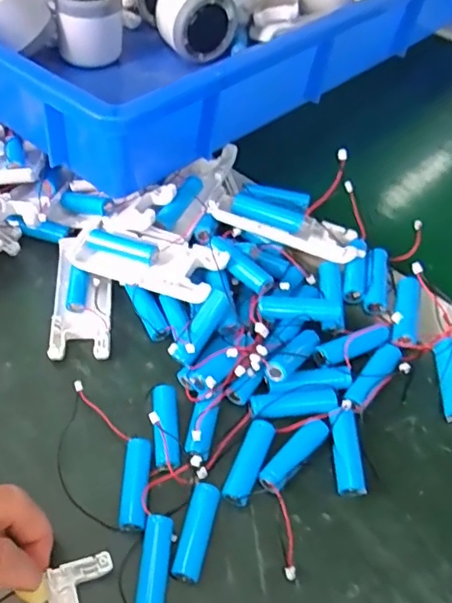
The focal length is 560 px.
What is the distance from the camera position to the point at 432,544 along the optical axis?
12.15 inches

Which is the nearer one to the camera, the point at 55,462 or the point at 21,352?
the point at 55,462

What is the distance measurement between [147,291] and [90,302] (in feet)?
0.14

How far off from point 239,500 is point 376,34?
0.40 metres

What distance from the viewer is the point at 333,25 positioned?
0.45 m

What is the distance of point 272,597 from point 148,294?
0.20m

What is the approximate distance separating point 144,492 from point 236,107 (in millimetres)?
268

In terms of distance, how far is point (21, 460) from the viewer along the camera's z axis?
1.004 ft

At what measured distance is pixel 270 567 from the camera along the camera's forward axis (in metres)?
0.28

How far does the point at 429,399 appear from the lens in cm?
36.5

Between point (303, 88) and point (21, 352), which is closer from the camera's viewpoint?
point (21, 352)

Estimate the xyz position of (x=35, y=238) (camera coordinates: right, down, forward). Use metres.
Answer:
(-0.148, -0.046, 0.411)

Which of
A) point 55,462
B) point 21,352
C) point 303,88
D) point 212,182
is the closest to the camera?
point 55,462

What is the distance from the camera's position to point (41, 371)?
34.3cm

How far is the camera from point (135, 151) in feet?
1.19

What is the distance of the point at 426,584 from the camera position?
0.965ft

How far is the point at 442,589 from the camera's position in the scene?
0.964 ft

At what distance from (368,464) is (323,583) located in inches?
2.95

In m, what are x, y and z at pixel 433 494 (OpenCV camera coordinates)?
(0.111, 0.110, 0.326)

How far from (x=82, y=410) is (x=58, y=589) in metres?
0.10

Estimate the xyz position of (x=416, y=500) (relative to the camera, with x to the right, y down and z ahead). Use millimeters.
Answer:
(101, 113, 323)

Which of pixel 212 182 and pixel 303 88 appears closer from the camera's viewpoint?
pixel 212 182

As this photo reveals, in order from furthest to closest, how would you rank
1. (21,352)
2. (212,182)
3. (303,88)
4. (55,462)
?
(303,88) > (212,182) > (21,352) > (55,462)
